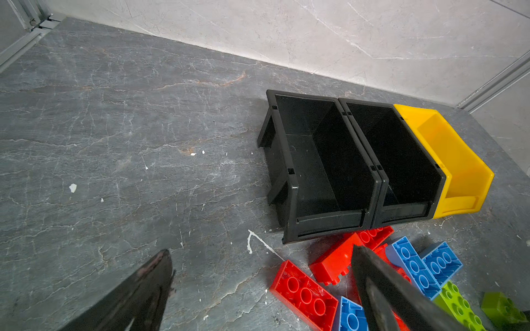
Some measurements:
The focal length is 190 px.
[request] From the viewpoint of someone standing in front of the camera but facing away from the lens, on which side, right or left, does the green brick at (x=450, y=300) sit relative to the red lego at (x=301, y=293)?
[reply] right
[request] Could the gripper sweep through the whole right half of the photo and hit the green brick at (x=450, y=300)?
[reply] yes
